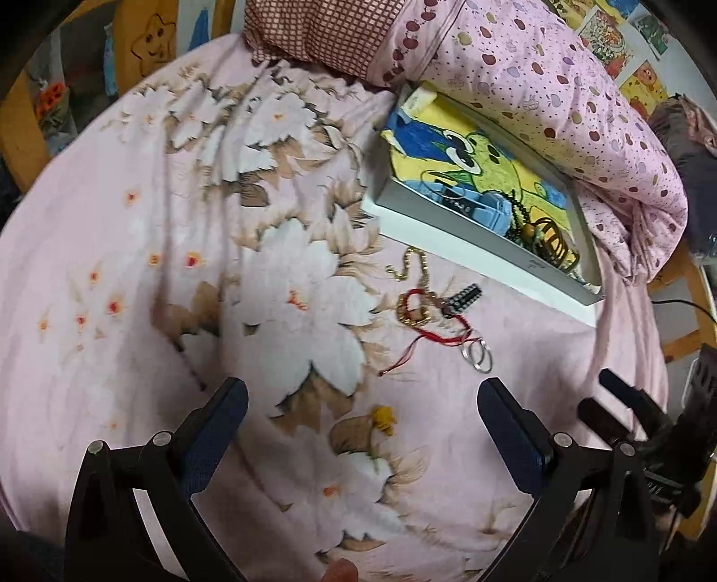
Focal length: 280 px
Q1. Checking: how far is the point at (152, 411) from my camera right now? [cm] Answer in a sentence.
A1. Relative to the camera, the point at (152, 411) sits at a depth of 11.2 cm.

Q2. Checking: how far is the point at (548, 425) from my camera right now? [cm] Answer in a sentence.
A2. Relative to the camera, the point at (548, 425) sits at a depth of 20.2 cm.

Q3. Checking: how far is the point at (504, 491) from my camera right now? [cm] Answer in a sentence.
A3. Relative to the camera, the point at (504, 491) sits at a depth of 16.6 cm.

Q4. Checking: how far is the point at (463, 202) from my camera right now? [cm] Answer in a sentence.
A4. Relative to the camera, the point at (463, 202) sits at a depth of 22.6 cm.

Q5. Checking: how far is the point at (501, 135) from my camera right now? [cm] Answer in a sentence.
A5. Relative to the camera, the point at (501, 135) sits at a depth of 33.8 cm.

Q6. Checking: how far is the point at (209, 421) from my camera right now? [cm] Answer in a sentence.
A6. Relative to the camera, the point at (209, 421) sits at a depth of 7.3 cm.

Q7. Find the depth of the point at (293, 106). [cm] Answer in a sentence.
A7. The point at (293, 106) sits 24.9 cm from the camera.

